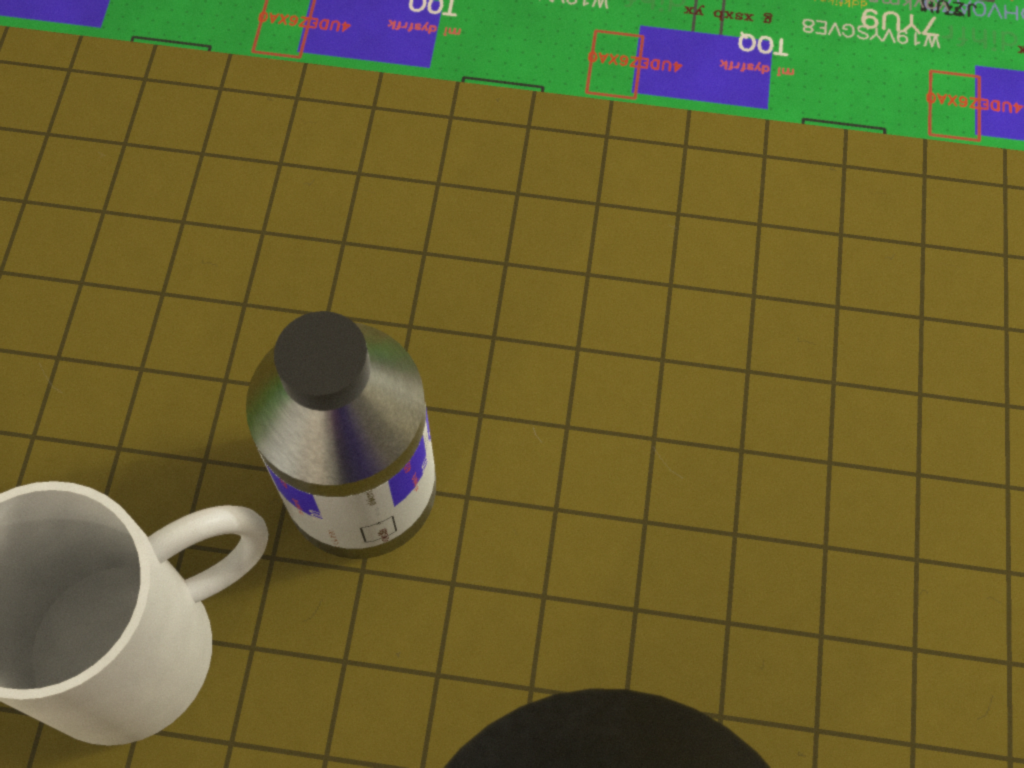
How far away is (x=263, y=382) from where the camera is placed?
0.45 m

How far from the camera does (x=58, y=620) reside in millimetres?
514

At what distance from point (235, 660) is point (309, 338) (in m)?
0.16

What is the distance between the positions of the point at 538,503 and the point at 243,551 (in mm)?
123

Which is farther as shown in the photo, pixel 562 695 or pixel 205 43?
pixel 205 43

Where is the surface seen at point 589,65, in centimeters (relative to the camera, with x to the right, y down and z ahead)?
(8.4, -34.5, 141.2)

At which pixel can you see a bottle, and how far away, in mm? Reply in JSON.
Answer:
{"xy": [344, 434], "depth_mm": 435}

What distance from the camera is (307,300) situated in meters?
0.58

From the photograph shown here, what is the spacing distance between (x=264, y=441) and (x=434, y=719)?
0.14m

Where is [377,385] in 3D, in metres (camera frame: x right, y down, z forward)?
(-0.045, 0.001, 0.438)

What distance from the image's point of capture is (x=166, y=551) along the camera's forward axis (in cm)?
44.3

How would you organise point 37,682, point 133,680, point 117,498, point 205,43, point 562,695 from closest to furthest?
point 562,695 < point 133,680 < point 37,682 < point 117,498 < point 205,43

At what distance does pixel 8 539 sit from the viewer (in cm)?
45.7

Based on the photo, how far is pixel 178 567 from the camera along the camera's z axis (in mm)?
527

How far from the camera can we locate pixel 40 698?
1.342 ft

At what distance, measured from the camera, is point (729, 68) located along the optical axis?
1.41 m

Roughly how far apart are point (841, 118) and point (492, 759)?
1235 millimetres

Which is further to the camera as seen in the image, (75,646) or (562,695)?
(75,646)
